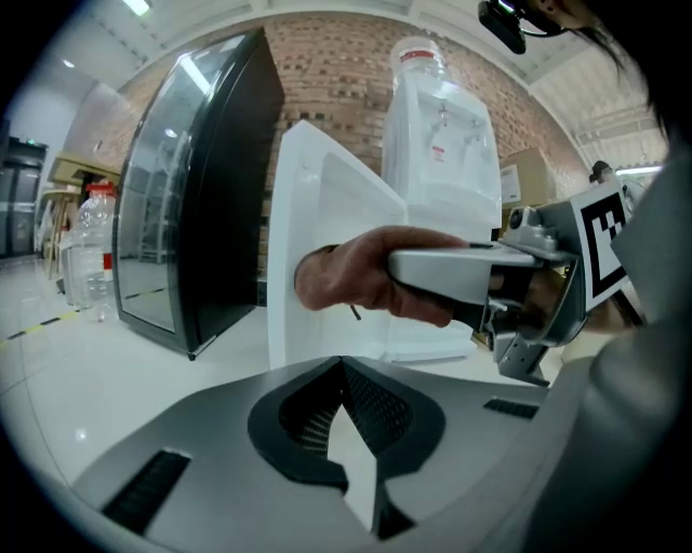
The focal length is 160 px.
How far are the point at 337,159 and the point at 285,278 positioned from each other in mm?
135

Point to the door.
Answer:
(325,248)

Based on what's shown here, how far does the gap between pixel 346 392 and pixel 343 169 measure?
21.7cm

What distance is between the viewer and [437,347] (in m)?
0.399

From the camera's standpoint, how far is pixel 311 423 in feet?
0.221

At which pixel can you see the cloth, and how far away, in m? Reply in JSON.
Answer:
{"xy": [351, 283], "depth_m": 0.129}

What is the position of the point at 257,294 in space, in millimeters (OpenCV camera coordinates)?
(-404, 87, 696)

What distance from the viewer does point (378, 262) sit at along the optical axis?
13.0 centimetres

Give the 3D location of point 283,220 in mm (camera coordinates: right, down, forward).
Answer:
(-51, -45, 127)

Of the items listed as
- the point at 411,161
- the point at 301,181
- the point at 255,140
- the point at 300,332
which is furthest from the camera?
the point at 255,140

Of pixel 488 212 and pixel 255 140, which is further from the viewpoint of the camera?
pixel 255 140

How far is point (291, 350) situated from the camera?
14.4 centimetres

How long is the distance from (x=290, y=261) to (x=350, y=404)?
0.114m

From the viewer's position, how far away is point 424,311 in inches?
4.70

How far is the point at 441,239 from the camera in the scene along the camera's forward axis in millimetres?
119

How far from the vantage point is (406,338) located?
0.410 metres

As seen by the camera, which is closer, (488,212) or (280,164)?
(280,164)

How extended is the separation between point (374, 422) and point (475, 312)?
0.117 m

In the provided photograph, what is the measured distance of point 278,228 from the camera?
0.131 metres
